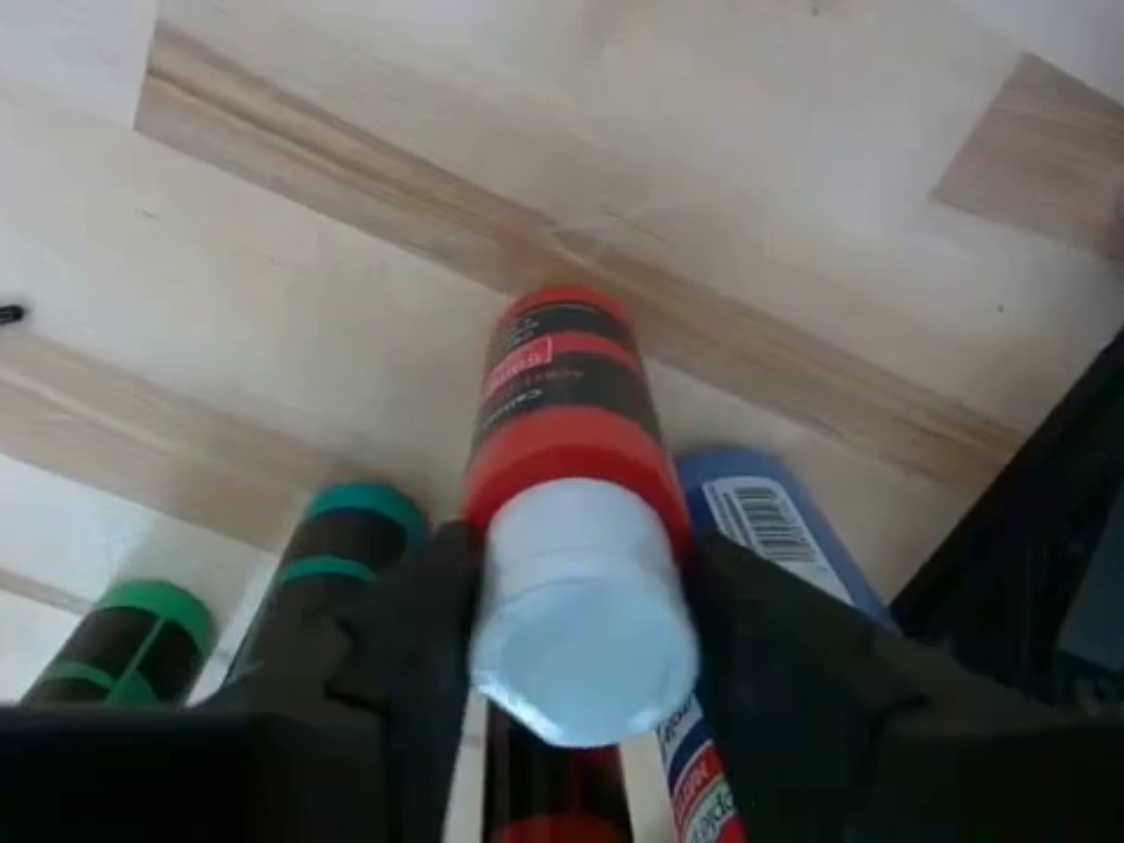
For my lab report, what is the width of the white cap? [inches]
0.9 in
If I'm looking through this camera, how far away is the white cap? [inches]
3.4 in
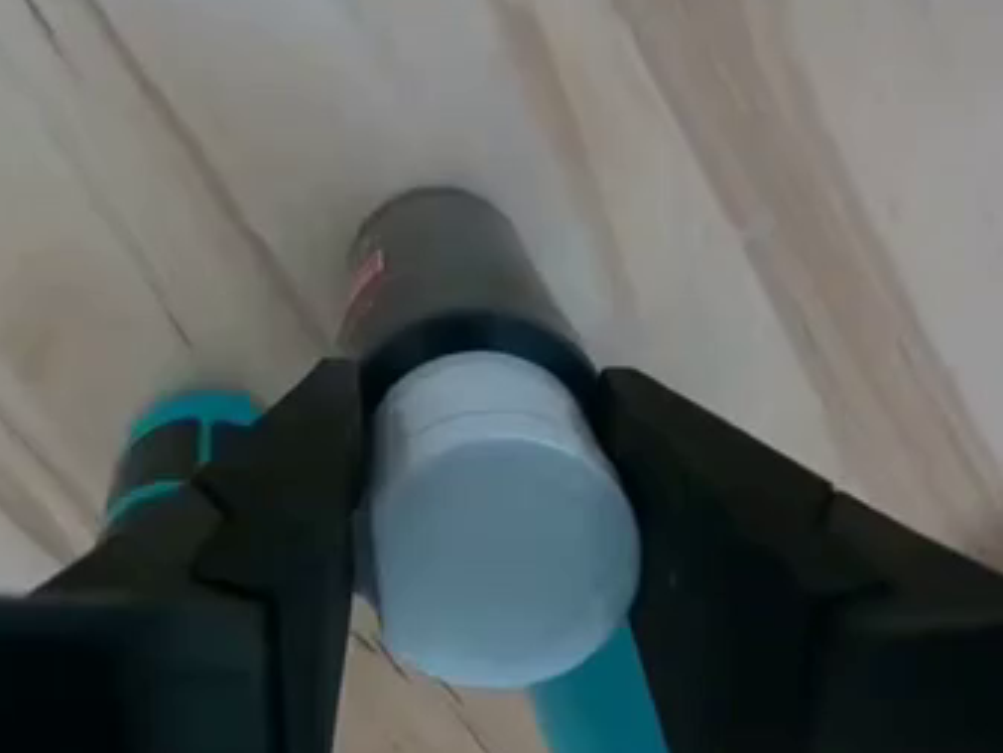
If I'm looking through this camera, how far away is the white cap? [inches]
3.4 in
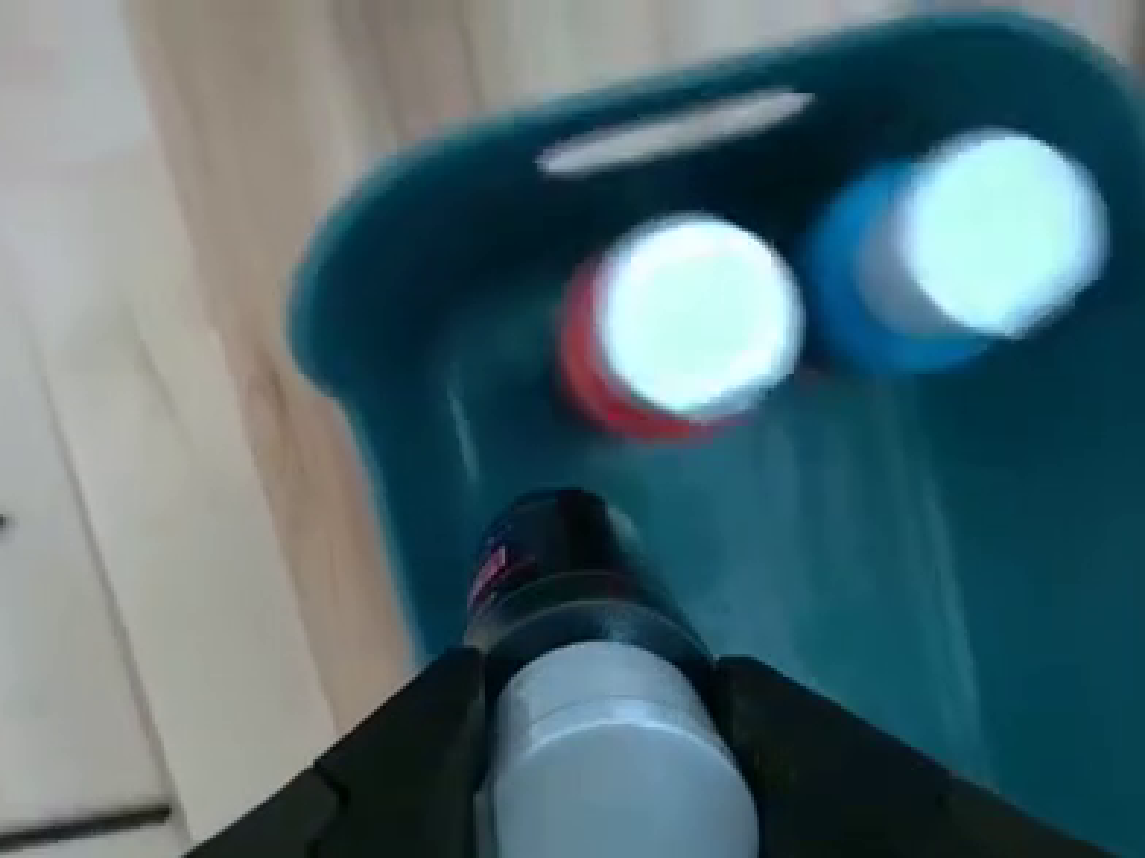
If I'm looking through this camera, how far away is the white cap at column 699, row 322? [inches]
5.0 in
